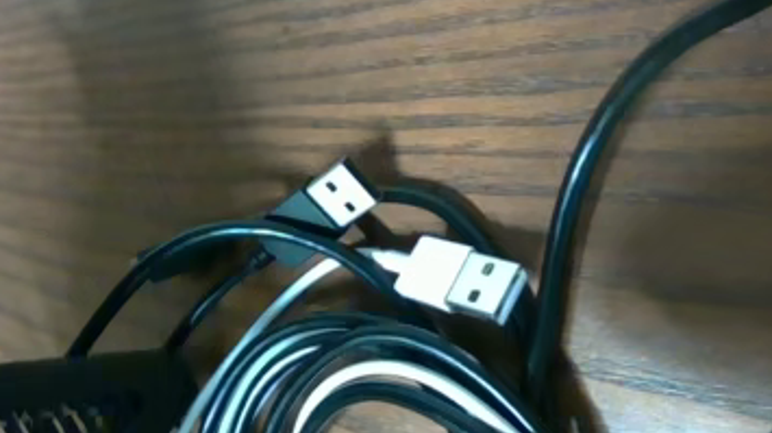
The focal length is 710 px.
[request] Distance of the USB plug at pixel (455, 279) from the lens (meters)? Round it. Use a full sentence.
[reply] The depth of the USB plug at pixel (455, 279) is 0.15 m.
